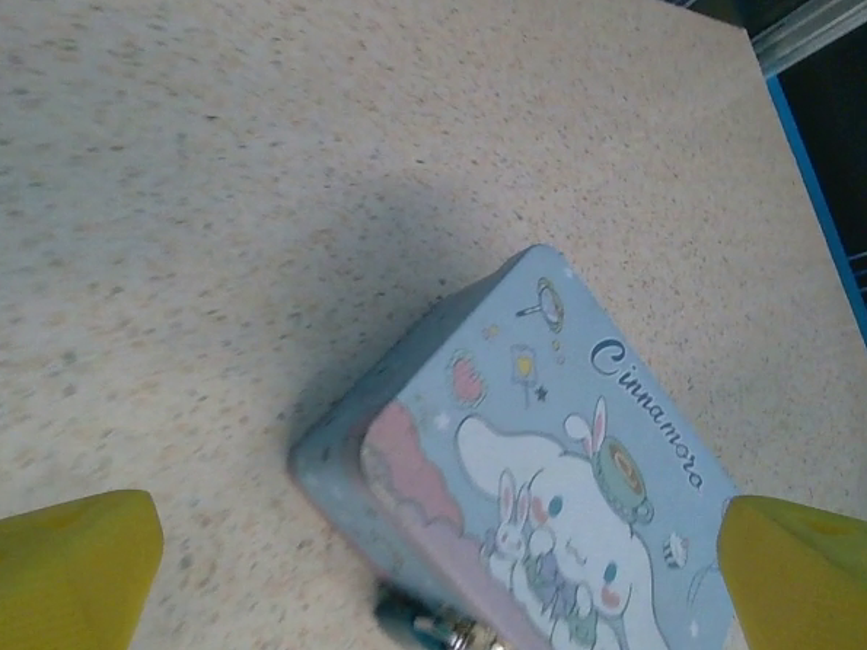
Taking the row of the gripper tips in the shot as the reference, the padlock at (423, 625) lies below it.
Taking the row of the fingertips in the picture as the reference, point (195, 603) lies below it.
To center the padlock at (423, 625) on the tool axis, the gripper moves 0.5 centimetres to the left and 12.7 centimetres down.
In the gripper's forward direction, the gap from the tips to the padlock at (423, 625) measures 6.8 centimetres.
